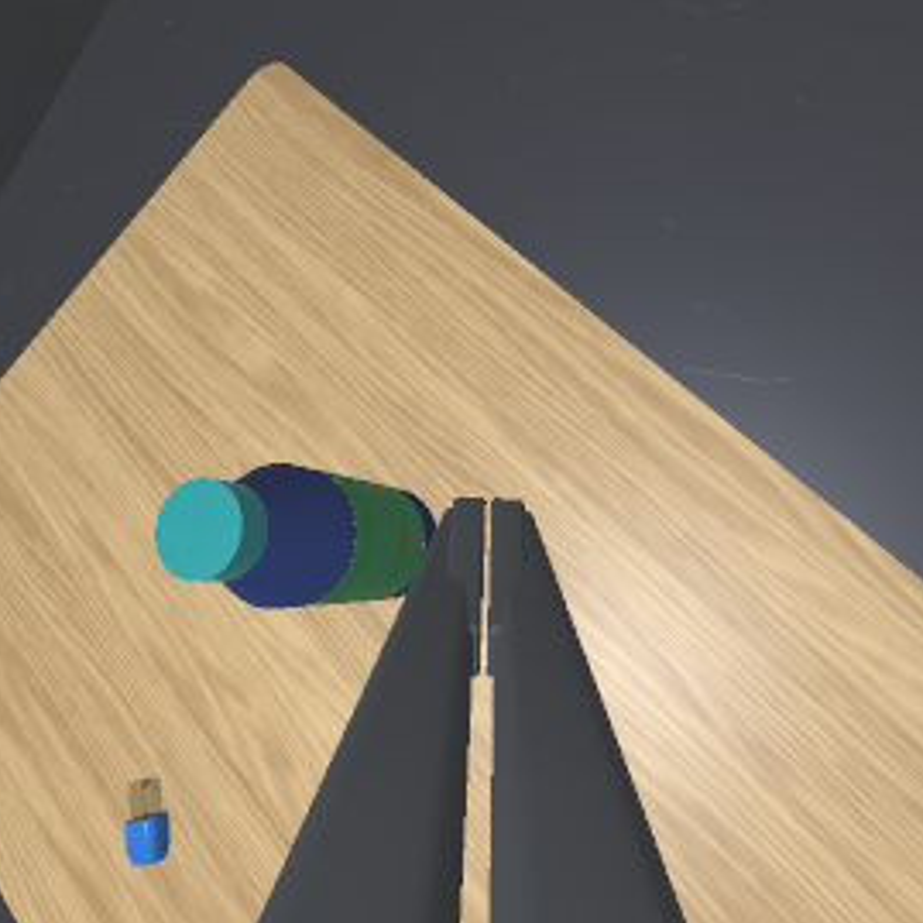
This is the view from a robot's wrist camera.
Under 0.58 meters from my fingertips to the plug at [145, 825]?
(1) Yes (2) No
1
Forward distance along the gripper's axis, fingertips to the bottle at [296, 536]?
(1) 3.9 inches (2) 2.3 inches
1
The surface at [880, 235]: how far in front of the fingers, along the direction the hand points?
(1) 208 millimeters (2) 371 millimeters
1
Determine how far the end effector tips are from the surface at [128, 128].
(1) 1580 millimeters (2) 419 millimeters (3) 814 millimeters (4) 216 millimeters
2
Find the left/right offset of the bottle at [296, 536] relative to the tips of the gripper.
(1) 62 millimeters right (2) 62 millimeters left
2
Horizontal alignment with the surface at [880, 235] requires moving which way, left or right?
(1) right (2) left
1
